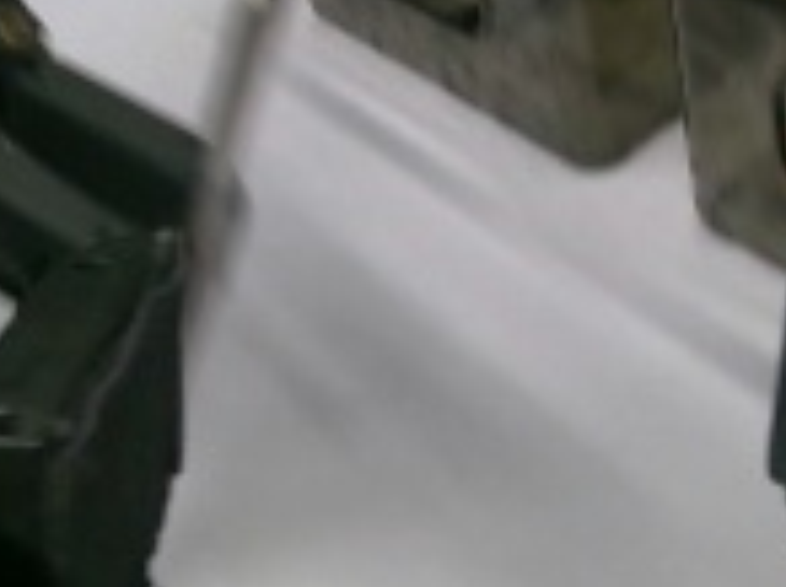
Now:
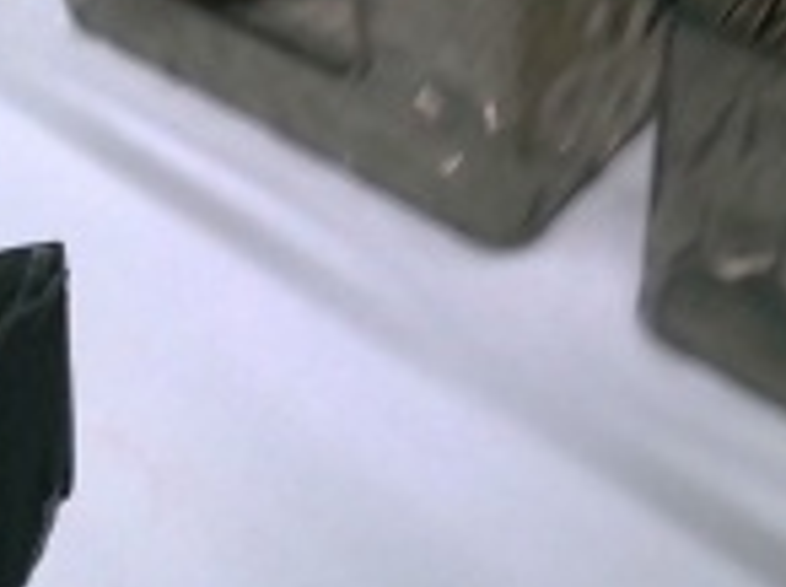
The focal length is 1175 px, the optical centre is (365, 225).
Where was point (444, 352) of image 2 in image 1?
out of view
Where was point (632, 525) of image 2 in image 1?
out of view
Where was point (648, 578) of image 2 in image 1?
out of view
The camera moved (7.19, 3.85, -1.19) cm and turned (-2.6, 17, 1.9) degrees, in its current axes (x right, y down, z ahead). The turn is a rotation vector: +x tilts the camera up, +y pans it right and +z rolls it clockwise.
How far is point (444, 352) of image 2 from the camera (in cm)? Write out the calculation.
Same point in image 1: out of view, so can't triangulate
Depth ≈ 22.6 cm
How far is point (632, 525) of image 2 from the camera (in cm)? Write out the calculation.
Same point in image 1: out of view, so can't triangulate
Depth ≈ 19.6 cm
